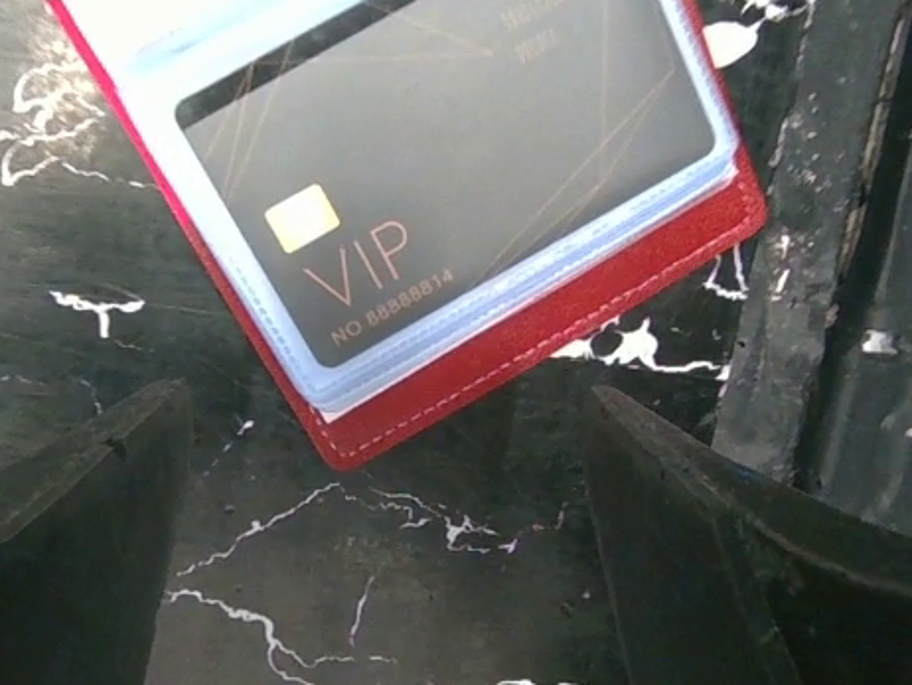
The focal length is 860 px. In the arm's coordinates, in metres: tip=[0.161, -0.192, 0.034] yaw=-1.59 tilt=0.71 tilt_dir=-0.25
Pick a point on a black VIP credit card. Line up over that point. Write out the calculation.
Black VIP credit card: at (482, 107)
Where the gripper would land: (371, 387)
Offset right in the picture ≈ 0.020 m
Offset up in the picture ≈ 0.050 m
Picture right, in the arm's axes = (cos(yaw), sin(yaw)) = (cos(-1.59), sin(-1.59)) = (-0.019, -1.000)
Picture up, in the arm's axes = (-sin(yaw), cos(yaw)) = (1.000, -0.019)
Move = offset right × picture right + offset up × picture up = 0.020 × (-0.019, -1.000) + 0.050 × (1.000, -0.019) = (0.050, -0.021) m
Goal = tip + move = (0.161, -0.192) + (0.050, -0.021) = (0.211, -0.213) m
Distance to move = √(0.050² + (-0.021)²) = 0.054 m
Already lined up (within 0.02 m)? 0.054 ≥ 0.02, so no
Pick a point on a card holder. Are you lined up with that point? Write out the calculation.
Card holder: at (431, 125)
Where the gripper would land: (371, 387)
Offset right in the picture ≈ 0.011 m
Offset up in the picture ≈ 0.047 m
Picture right, in the arm's axes = (cos(yaw), sin(yaw)) = (cos(-1.59), sin(-1.59)) = (-0.019, -1.000)
Picture up, in the arm's axes = (-sin(yaw), cos(yaw)) = (1.000, -0.019)
Move = offset right × picture right + offset up × picture up = 0.011 × (-0.019, -1.000) + 0.047 × (1.000, -0.019) = (0.047, -0.012) m
Goal = tip + move = (0.161, -0.192) + (0.047, -0.012) = (0.208, -0.204) m
Distance to move = √(0.047² + (-0.012)²) = 0.049 m
Lined up (within 0.02 m)? 0.049 ≥ 0.02, so no
